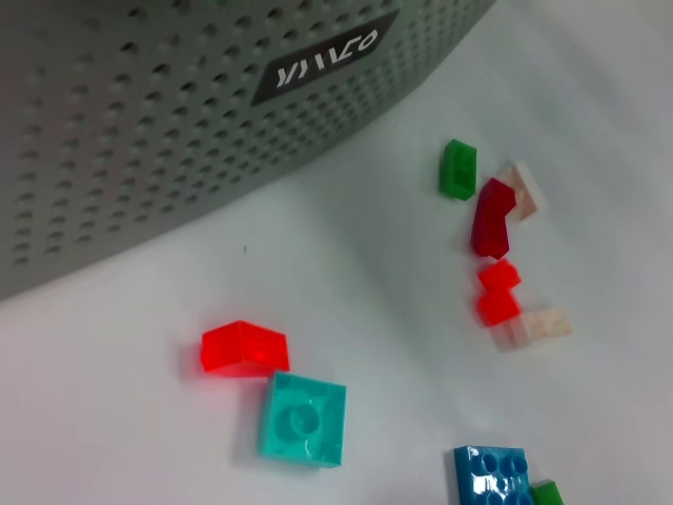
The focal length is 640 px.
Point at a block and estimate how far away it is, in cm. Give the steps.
Pixel: (305, 409)
Endpoints: (298, 462), (310, 379)
Apparent span = √((310 - 298)² + (462 - 379)²) = 84 px
Actual span ≈ 3.3 cm
Depth = focal length · actual span / apparent span = 640 · 3.3 / 84 = 25.1 cm
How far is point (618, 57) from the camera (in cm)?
50.2
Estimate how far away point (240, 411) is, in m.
0.252
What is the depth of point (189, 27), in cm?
14.3
